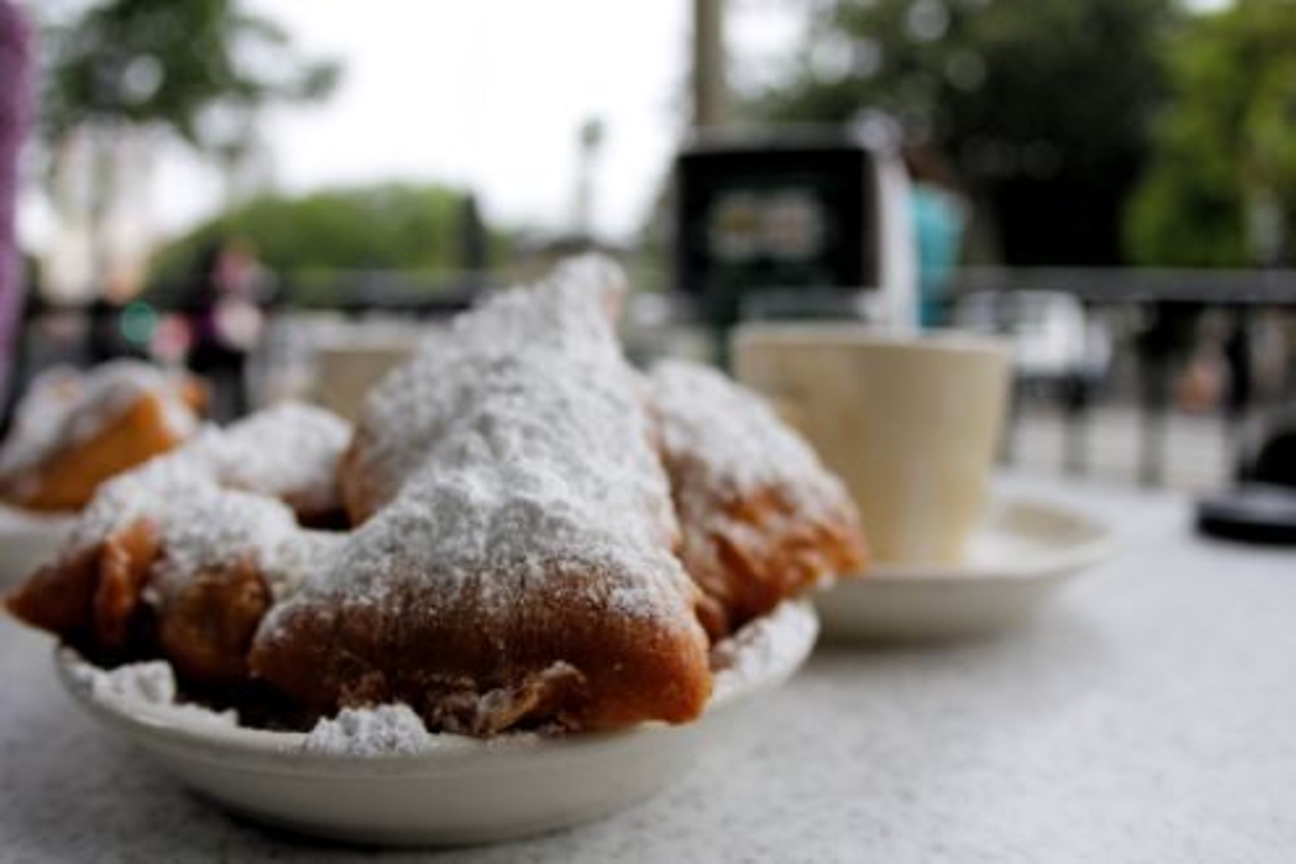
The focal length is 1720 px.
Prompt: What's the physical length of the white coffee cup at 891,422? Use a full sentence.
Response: The object referred to as the white coffee cup at 891,422 is roughly 9.1 cm long.

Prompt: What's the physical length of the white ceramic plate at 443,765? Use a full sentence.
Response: The object referred to as the white ceramic plate at 443,765 is roughly 14.0 cm long.

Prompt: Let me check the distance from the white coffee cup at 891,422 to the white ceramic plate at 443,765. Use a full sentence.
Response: The distance of the white coffee cup at 891,422 from the white ceramic plate at 443,765 is about 25.2 cm.

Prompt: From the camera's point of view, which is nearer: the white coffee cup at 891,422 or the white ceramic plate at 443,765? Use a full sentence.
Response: Of the white coffee cup at 891,422 and the white ceramic plate at 443,765, the shallower in depth is the white ceramic plate.

